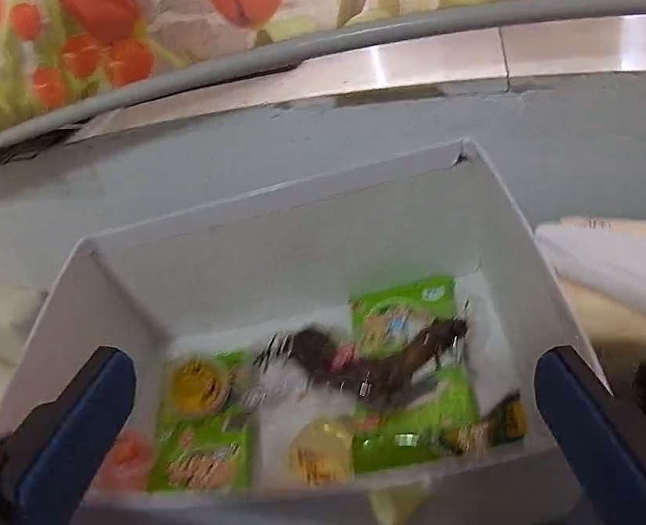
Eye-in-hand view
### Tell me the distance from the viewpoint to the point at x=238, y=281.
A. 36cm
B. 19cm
A

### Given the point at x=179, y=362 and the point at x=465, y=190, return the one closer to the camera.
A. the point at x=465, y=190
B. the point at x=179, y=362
A

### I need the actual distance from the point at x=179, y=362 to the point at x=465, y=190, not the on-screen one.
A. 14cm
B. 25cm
B

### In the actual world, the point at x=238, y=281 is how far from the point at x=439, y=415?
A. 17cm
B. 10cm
A

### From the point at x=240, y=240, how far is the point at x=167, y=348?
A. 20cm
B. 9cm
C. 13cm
C

